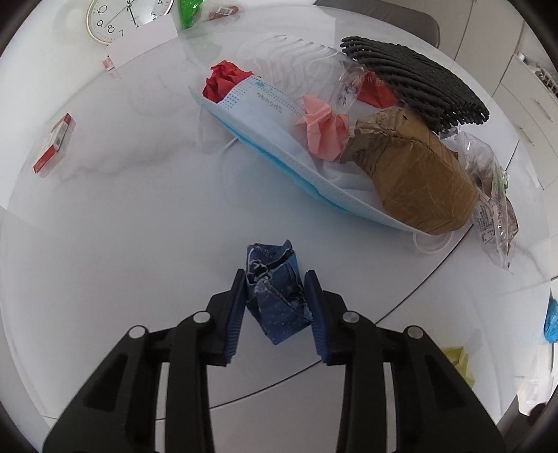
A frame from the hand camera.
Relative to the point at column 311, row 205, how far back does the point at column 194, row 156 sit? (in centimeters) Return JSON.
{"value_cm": 2.3}
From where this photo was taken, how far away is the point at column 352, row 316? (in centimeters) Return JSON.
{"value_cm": 7.8}
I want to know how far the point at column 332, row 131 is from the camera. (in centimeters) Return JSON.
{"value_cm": 13.7}
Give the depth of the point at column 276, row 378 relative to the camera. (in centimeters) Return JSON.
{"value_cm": 10.8}
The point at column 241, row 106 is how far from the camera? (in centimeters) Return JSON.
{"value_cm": 13.3}
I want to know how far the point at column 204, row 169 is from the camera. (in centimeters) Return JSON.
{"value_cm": 16.6}
